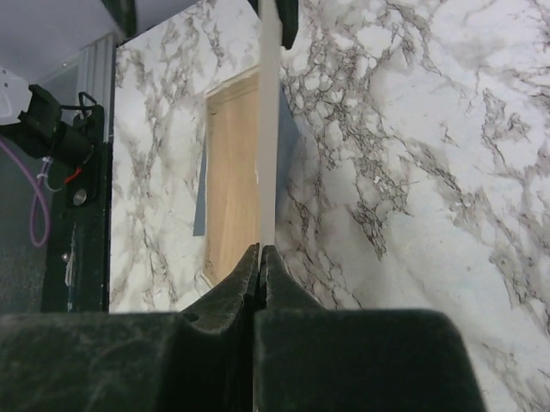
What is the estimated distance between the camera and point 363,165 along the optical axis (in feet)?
1.296

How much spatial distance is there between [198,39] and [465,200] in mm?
504

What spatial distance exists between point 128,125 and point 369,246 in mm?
464

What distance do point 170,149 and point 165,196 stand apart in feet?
0.262

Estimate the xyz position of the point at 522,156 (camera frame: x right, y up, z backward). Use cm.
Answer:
(24.4, 5.2, -33.3)

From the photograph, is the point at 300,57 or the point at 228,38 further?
the point at 228,38

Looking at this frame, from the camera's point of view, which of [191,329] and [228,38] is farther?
[228,38]

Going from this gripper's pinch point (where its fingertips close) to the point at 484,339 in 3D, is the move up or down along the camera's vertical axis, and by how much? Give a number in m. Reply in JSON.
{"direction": "down", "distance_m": 0.098}

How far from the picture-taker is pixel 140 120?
580mm

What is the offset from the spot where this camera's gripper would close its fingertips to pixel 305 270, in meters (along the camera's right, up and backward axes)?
(0.037, -0.051, -0.232)

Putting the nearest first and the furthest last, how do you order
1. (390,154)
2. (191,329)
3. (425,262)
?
(191,329)
(425,262)
(390,154)

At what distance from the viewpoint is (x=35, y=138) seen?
0.496 m

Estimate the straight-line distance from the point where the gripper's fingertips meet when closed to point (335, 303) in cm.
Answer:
23.4

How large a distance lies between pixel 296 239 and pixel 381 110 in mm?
189

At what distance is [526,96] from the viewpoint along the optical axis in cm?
34.9

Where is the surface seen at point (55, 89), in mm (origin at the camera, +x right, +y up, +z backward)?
(-484, 259, -724)

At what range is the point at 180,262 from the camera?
0.452m

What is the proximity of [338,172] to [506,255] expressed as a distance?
19.0 centimetres

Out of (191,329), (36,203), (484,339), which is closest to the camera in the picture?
(191,329)

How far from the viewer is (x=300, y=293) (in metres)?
0.091

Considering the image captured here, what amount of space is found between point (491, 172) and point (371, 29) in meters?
0.251

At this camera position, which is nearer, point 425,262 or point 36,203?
point 425,262

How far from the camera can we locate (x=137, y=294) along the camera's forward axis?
0.462 meters

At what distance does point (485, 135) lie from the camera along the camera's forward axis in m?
0.352

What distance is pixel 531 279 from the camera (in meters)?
0.298

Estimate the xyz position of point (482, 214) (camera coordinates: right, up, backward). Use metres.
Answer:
(0.203, -0.006, -0.330)

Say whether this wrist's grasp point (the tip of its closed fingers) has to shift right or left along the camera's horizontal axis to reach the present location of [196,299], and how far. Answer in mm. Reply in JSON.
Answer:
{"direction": "left", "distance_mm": 97}
